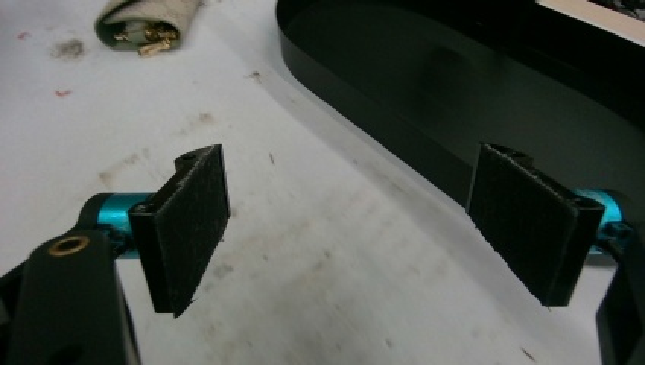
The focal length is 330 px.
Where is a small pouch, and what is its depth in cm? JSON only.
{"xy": [143, 26], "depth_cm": 24.7}
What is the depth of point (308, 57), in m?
0.207
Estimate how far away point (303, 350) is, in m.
0.138
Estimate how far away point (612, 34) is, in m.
0.205
